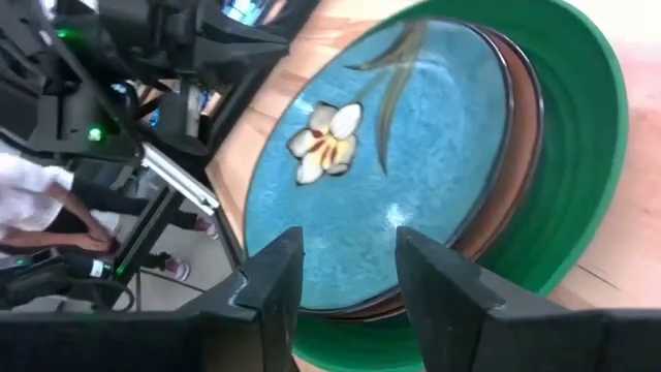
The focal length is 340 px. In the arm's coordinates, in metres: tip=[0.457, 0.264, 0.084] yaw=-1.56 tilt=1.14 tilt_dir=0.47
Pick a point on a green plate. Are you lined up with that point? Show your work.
Green plate: at (544, 239)
Spot straight below the gripper: (454, 285)
Error right in the image ≈ 0.039 m
Error up in the image ≈ 0.010 m
Image right, in the arm's axes = (cos(yaw), sin(yaw)) = (cos(-1.56), sin(-1.56)) = (0.011, -1.000)
Image up, in the arm's axes = (-sin(yaw), cos(yaw)) = (1.000, 0.011)
Move = error right * image right + error up * image up = 0.039 * (0.011, -1.000) + 0.010 * (1.000, 0.011) = (0.010, -0.039) m
Goal = tip + move = (0.457, 0.264) + (0.010, -0.039) = (0.467, 0.225) m
Distance to move = sqrt(0.010^2 + (-0.039)^2) = 0.040 m
Lined up (within 0.02 m)? 0.040 >= 0.02, so no
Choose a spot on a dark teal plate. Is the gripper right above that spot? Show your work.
Dark teal plate: at (379, 160)
Spot straight below the gripper: (454, 285)
Error right in the image ≈ -0.034 m
Error up in the image ≈ 0.089 m
Image right, in the arm's axes = (cos(yaw), sin(yaw)) = (cos(-1.56), sin(-1.56)) = (0.011, -1.000)
Image up, in the arm's axes = (-sin(yaw), cos(yaw)) = (1.000, 0.011)
Move = error right * image right + error up * image up = -0.034 * (0.011, -1.000) + 0.089 * (1.000, 0.011) = (0.089, 0.035) m
Goal = tip + move = (0.457, 0.264) + (0.089, 0.035) = (0.546, 0.299) m
Distance to move = sqrt(0.089^2 + 0.035^2) = 0.096 m
Lined up (within 0.02 m)? 0.096 >= 0.02, so no
